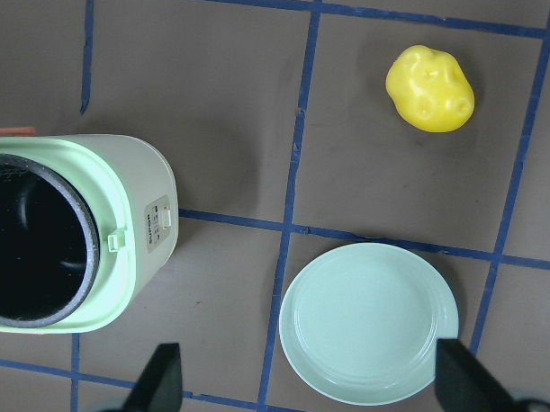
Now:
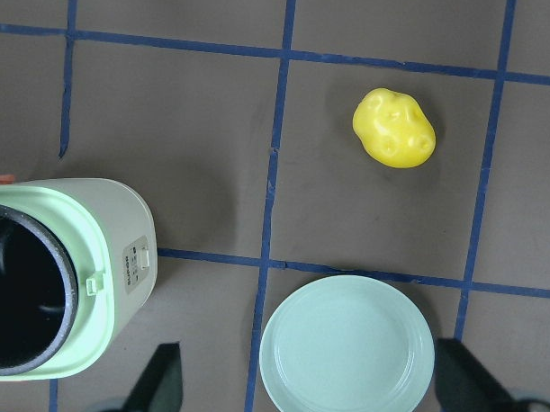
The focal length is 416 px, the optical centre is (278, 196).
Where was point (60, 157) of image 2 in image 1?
[82, 112]
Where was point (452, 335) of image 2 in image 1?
[478, 307]
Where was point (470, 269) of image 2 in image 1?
[501, 241]
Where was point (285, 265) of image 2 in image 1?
[308, 231]
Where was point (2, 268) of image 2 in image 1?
[24, 223]
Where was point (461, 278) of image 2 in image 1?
[491, 250]
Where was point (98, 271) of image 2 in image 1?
[120, 228]
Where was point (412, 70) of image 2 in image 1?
[453, 27]
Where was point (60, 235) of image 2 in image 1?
[82, 190]
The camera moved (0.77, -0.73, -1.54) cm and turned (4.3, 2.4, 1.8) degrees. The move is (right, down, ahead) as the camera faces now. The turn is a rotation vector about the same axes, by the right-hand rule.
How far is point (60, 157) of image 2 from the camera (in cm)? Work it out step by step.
In image 1: (82, 112)
Lens distortion: small
Without the rotation = (82, 112) rotated by (-4.3, -2.4, -1.8) degrees = (61, 149)
Shift in y = 149 − 157 = -8 px, too small to triangulate
Estimated depth ≈ 48.5 cm
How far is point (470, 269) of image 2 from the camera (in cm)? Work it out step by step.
In image 1: (501, 241)
Lens distortion: small
Without the rotation = (501, 241) rotated by (-4.3, -2.4, -1.8) degrees = (483, 265)
Shift in x = 483 − 470 = 13 px
Pixels from centre = 483 − 278 = 205 px
Depth = (focal length × move right − pixels from centre × move ahead) ÷ shift = (416 × 0.77 − 205 × (-1.54)) ÷ 13 = (320.32 − (-315.7)) ÷ 13 = 636.02 ÷ 13 = 48.9 cm
